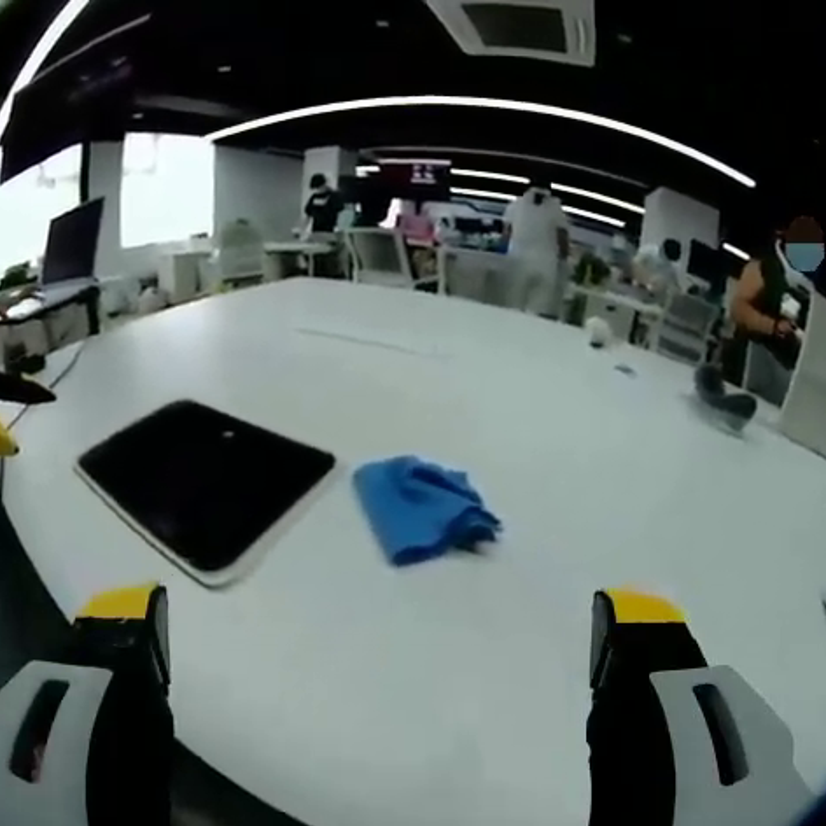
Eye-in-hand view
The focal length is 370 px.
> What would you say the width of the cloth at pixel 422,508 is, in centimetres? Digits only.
8.5
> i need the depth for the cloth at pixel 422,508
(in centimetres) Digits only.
25.8
